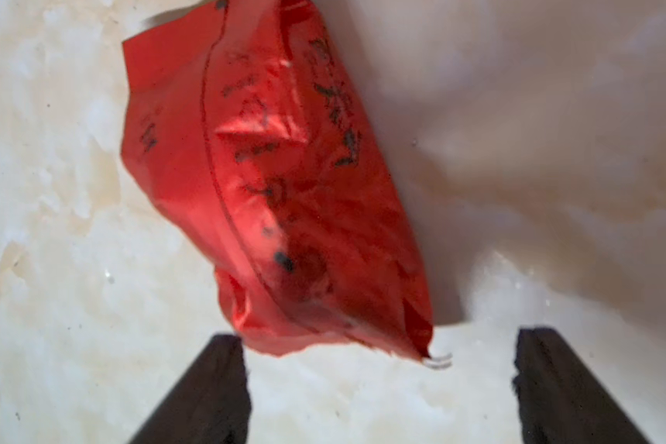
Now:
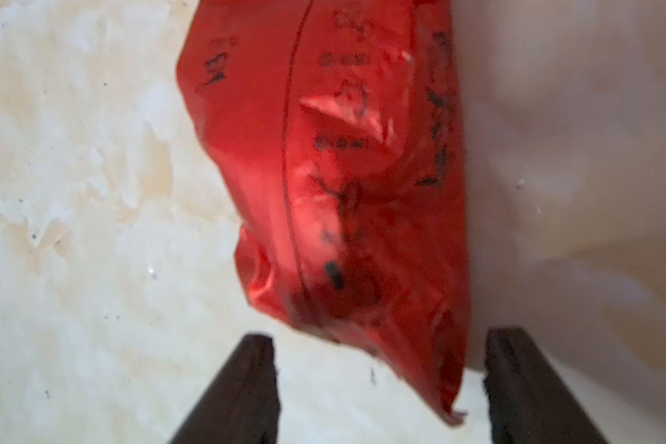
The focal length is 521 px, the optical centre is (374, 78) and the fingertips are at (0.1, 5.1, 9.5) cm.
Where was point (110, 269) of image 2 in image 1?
[69, 280]
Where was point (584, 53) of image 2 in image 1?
[451, 25]
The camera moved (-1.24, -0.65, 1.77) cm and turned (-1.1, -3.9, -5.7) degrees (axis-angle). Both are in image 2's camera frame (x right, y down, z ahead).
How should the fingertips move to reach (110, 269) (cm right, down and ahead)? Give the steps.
In image 1: (69, 280)
Lens distortion: small
Corrected for the turn = (69, 280) rotated by (1.1, 3.9, 5.7) degrees = (100, 233)
Parallax in y = 233 - 269 = -36 px
Pixels from centre = 233 - 78 = 155 px
Depth = (focal length * move down - pixels from centre * move ahead) / parallax = (521 * (-0.65) - 155 * 1.77) / (-36) = (-338.65 - 274.35) / (-36) = -613 / (-36) = 17.0 cm
Right of the camera: about -8.6 cm
Down from the camera: about 5.8 cm
Offset = (right, down, depth) - fingertips = (-8.6, 5.8, 17.0) - (0.1, 5.1, 9.5) = (-8.7, 0.7, 7.5) cm
Would the fingertips close on that exact spot? no
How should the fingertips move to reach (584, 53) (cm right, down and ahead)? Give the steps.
In image 1: (451, 25)
Lens distortion: small
Corrected for the turn = (451, 25) rotated by (1.1, 3.9, 5.7) degrees = (493, 24)
Parallax in x = 493 - 584 = -91 px
Pixels from centre = 493 - 374 = 119 px
Depth = (focal length * move right - pixels from centre * move ahead) / parallax = (521 * (-1.24) - 119 * 1.77) / (-91) = (-646.04 - 210.63) / (-91) = -856.67 / (-91) = 9.4 cm
Right of the camera = (x - centre x) * depth / focal length = (584 - 374) * 9.4 / 521 = 3.8 cm
Down from the camera = (y - centre y) * depth / focal length = (53 - 78) * 9.4 / 521 = -0.5 cm
Offset = (right, down, depth) - fingertips = (3.8, -0.5, 9.4) - (0.1, 5.1, 9.5) = (3.7, -5.6, -0.1) cm
Would the fingertips close on that exact spot? no
